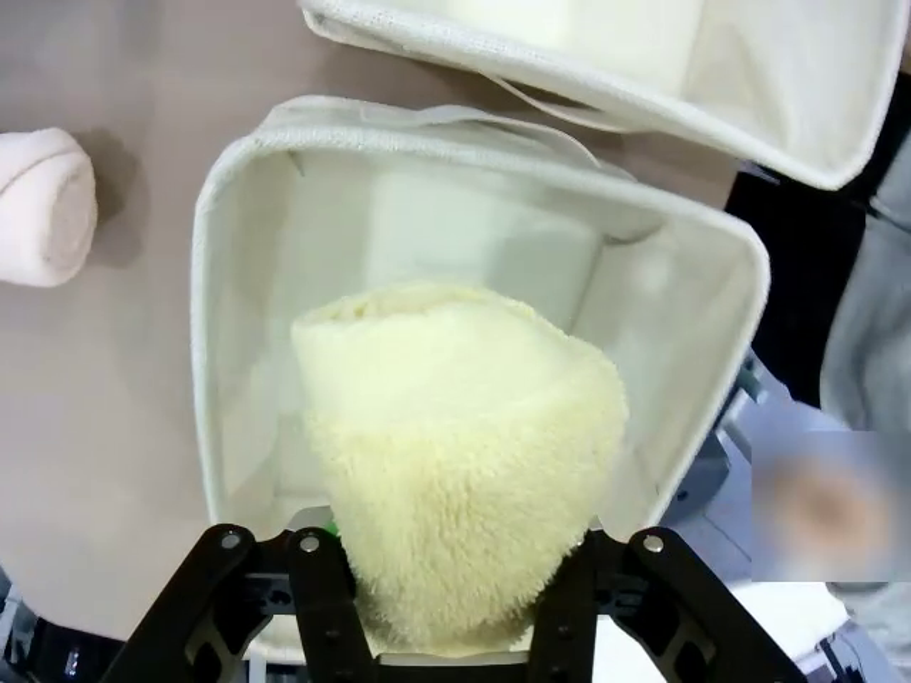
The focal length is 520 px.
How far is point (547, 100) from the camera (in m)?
0.249
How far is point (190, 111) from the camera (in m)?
0.218
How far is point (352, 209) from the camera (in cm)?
26.1
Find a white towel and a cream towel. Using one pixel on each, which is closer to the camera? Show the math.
White towel: pixel (49, 209), depth ≈ 17.1 cm
Cream towel: pixel (466, 423), depth ≈ 8.7 cm
Compare the depths: 8.7 < 17.1
Closer: cream towel
